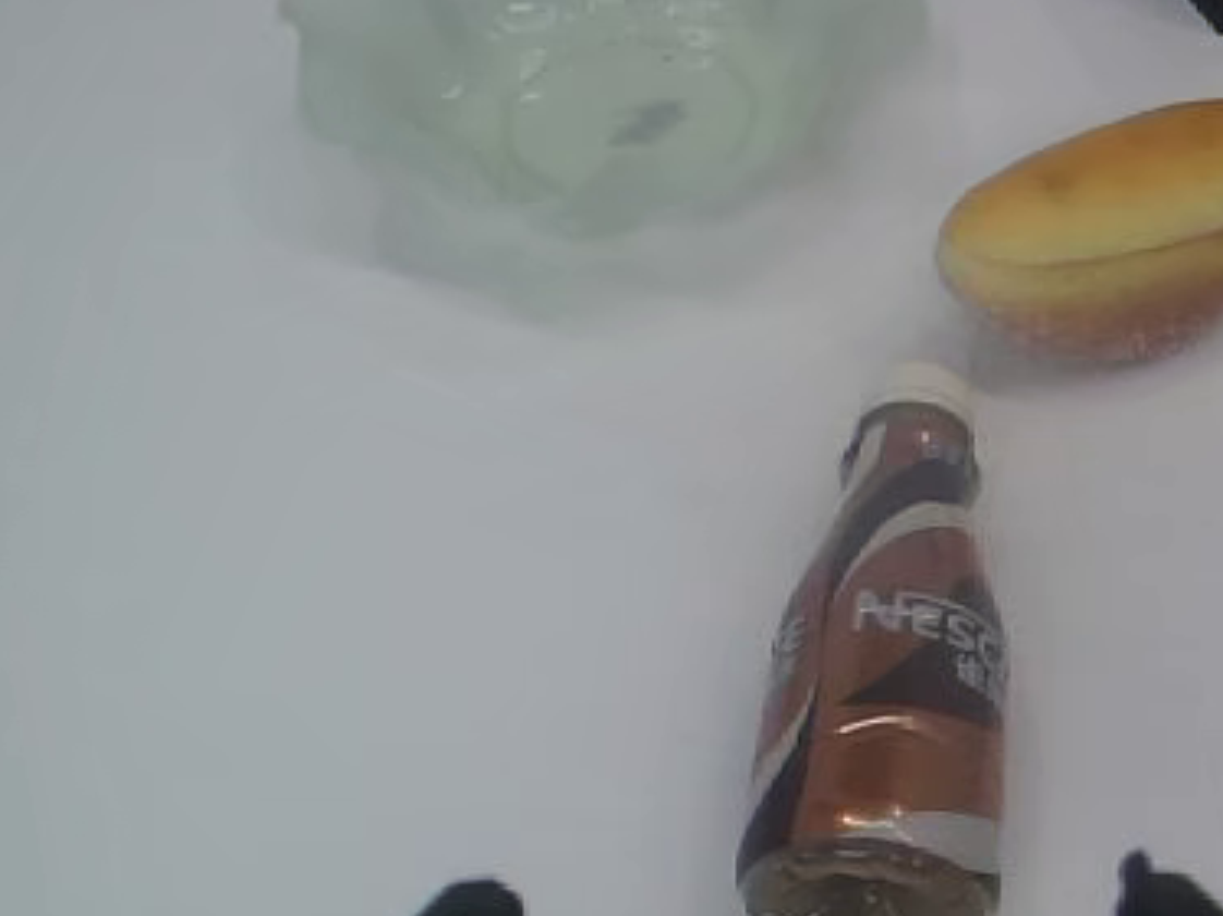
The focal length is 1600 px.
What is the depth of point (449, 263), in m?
0.533
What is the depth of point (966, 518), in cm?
40.5
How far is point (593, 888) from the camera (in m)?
0.387
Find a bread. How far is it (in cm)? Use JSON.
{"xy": [1126, 230], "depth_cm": 44.4}
